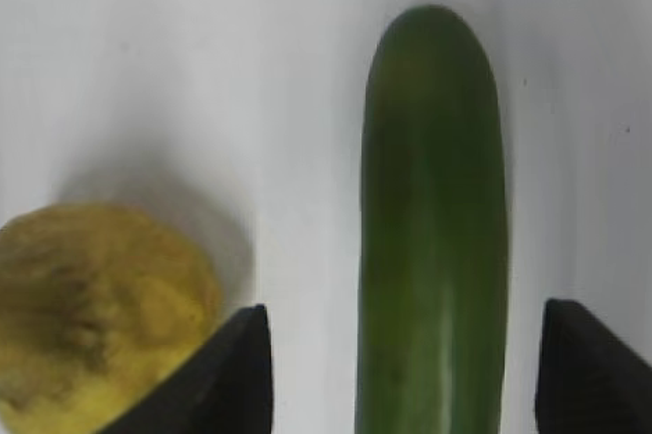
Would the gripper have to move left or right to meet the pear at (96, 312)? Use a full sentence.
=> Relative to the gripper, the pear at (96, 312) is on the left.
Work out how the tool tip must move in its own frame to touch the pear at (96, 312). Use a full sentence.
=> The TCP reaches the pear at (96, 312) after a tool-frame translation of 7.6 cm left, 2.2 cm down and 4.9 cm forward.
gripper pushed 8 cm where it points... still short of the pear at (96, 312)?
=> No.
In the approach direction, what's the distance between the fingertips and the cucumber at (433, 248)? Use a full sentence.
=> The remaining forward travel before the fingers are even with the cucumber at (433, 248) is 6.0 cm.
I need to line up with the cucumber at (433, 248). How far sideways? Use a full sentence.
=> Lining my fingers up with the cucumber at (433, 248) takes a sideways move of 0.9 cm right.
